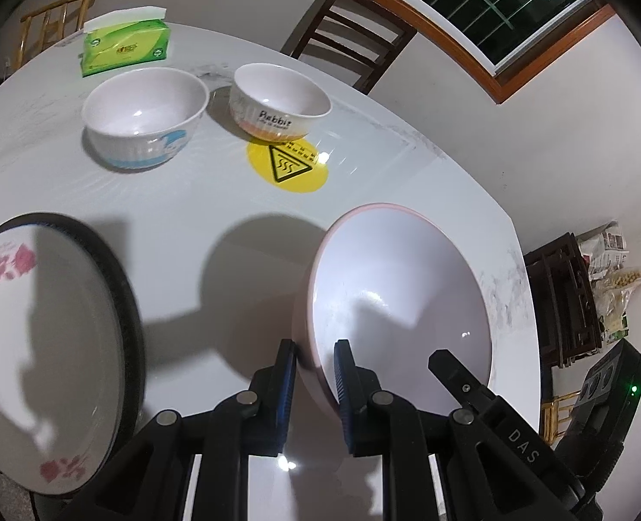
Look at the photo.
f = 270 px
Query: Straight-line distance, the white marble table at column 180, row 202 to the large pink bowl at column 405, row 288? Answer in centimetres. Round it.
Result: 20 centimetres.
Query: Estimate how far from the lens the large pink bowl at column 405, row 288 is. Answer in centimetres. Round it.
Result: 20 centimetres.
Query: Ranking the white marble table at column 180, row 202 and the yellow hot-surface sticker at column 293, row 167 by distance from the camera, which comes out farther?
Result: The yellow hot-surface sticker.
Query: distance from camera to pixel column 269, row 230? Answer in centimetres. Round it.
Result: 23 centimetres.
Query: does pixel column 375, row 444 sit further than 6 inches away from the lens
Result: No.
